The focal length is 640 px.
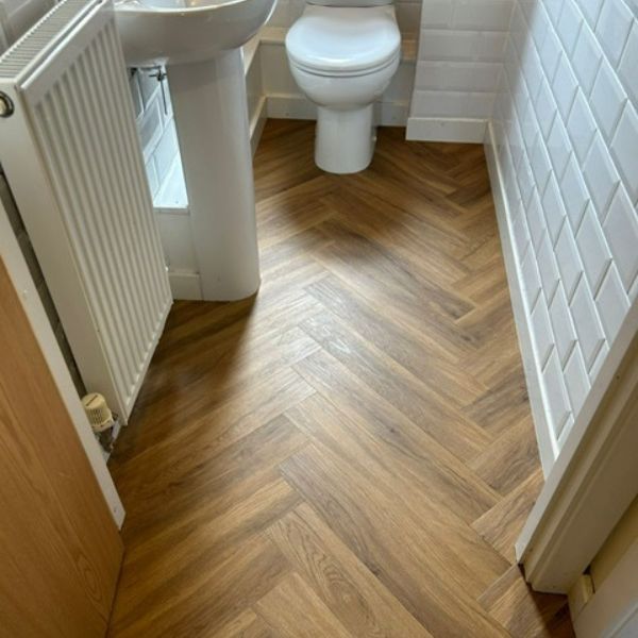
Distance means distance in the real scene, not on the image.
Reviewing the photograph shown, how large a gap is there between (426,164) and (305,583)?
1683 millimetres

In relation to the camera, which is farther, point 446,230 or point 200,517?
point 446,230

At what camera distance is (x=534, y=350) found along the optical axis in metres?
1.64

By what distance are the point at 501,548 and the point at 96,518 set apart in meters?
0.82

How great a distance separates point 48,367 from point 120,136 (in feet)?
1.73

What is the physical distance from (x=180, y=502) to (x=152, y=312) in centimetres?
45

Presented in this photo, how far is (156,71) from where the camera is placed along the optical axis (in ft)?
5.28

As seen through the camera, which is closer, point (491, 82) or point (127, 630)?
point (127, 630)

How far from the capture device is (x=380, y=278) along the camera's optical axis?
1.98m

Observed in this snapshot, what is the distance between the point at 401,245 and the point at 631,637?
4.39 feet

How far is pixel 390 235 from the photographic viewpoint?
2135 millimetres

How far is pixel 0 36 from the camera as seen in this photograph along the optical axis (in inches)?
41.1

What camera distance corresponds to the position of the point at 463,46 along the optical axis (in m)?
2.30

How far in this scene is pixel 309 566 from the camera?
1310mm

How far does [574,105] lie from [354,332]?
0.79 metres

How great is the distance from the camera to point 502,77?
231 centimetres

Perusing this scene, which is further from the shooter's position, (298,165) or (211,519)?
(298,165)

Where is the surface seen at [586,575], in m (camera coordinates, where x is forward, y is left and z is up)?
(1.23, -0.51, -0.49)

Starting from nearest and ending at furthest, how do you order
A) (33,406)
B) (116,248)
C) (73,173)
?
1. (33,406)
2. (73,173)
3. (116,248)

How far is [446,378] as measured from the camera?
1.69 m

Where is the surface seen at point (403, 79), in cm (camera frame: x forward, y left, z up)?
(252, -33, 94)

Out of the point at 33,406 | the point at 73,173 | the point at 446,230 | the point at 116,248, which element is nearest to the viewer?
the point at 33,406

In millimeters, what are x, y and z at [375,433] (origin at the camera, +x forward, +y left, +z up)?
(1555, -138, -278)
